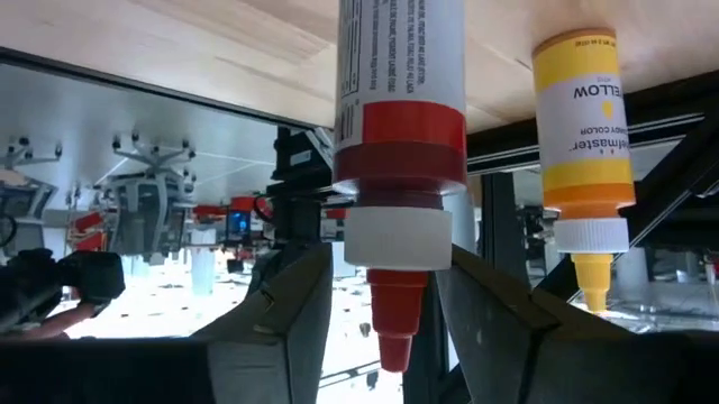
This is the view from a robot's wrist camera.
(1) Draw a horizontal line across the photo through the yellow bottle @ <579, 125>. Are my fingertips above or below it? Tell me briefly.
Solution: The fingertips appear below the yellow bottle @ <579, 125> in the photo.
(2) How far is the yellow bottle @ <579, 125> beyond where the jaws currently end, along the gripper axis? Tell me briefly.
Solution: About 6.0 cm, forward only.
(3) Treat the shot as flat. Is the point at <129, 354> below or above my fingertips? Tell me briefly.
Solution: In the shot, the point at <129, 354> is below the fingertips.
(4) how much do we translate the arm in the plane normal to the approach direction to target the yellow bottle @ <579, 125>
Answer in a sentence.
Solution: Translate 8.3 cm right and 3.3 cm up.
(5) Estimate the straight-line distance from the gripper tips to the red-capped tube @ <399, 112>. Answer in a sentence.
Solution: The gap is 4.5 cm.
